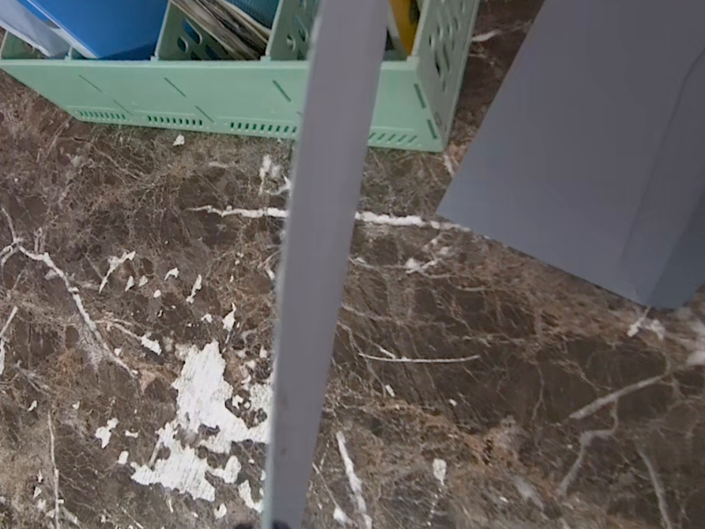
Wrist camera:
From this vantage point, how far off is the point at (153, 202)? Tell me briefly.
Estimated at 15.7 in.
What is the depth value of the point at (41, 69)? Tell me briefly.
About 13.8 in.
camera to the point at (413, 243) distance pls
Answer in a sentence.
Its depth is about 13.1 in.
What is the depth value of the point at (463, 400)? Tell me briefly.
Estimated at 12.0 in.
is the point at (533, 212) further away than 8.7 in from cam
Yes.
